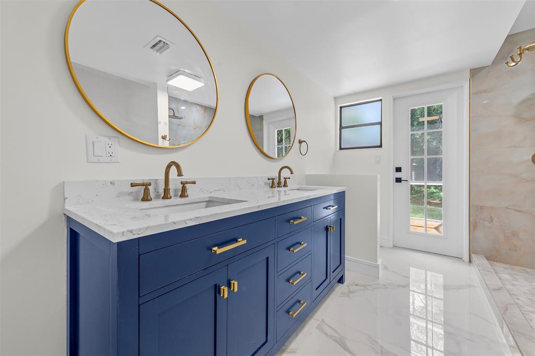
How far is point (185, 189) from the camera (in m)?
1.158
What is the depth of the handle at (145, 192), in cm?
101.0
